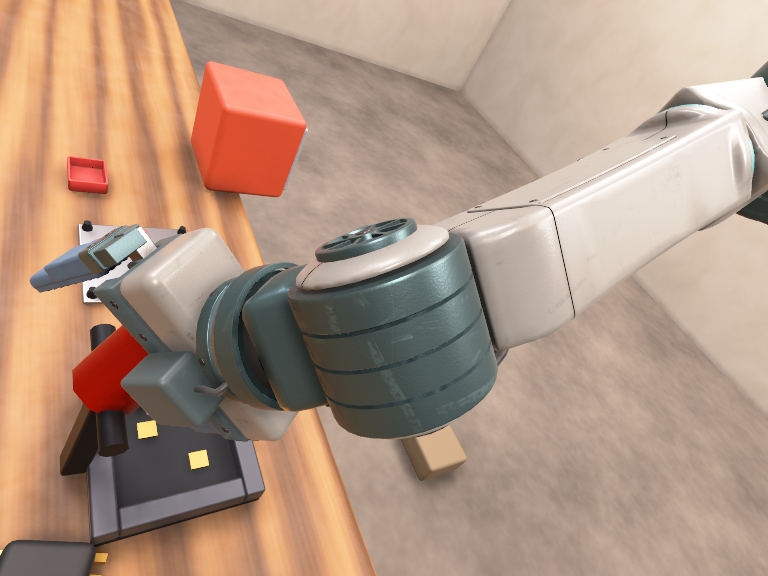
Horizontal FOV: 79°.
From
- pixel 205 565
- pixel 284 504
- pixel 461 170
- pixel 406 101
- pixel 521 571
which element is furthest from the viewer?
pixel 406 101

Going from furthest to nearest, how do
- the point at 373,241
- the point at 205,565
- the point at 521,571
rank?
the point at 521,571, the point at 205,565, the point at 373,241

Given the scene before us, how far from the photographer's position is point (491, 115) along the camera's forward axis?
15.483 ft

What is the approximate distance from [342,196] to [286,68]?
150.3cm

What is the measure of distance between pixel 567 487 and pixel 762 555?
104.9 centimetres

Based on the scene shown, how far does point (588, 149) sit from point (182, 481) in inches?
163.58

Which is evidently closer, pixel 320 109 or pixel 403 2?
pixel 320 109

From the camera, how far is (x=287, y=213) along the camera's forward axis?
222.3 cm

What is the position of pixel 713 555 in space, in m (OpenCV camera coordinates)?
(1.351, 1.096, 1.902)

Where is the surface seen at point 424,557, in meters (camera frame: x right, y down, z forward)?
(0.120, 0.796, 1.370)

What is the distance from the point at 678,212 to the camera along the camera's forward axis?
0.785 ft

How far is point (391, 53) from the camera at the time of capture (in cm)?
442.0

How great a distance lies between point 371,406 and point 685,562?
2.271 m

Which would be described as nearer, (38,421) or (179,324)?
(179,324)

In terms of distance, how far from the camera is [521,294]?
0.186m

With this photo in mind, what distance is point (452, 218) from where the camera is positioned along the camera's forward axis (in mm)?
226

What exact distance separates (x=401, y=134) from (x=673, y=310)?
7.800 feet

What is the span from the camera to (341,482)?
0.508 metres

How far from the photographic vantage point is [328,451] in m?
0.523

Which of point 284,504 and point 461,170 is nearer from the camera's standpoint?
point 284,504

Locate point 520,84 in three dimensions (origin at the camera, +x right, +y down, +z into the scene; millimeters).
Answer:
(1302, -1941, 4424)

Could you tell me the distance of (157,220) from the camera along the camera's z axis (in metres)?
0.646

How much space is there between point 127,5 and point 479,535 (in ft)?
5.756
